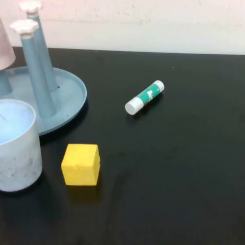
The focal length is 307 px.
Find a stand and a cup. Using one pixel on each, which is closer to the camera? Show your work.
Stand: pixel (64, 97), depth ≈ 43.8 cm
Cup: pixel (15, 145), depth ≈ 28.5 cm
Compare the depths: 28.5 < 43.8
Closer: cup
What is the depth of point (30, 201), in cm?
31.1
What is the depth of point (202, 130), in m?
0.401
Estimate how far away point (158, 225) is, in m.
0.296
